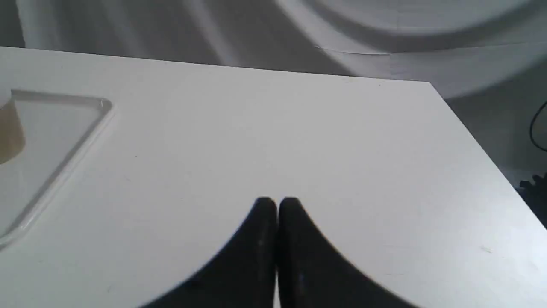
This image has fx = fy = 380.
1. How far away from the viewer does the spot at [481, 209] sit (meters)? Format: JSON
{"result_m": 0.431}
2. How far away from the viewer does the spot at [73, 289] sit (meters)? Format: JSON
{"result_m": 0.280}
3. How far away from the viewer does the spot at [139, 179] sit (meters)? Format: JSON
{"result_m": 0.392}
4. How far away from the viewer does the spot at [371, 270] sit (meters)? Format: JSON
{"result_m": 0.334}
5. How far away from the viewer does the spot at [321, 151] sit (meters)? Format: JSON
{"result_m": 0.482}
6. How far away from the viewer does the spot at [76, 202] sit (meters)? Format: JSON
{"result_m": 0.354}
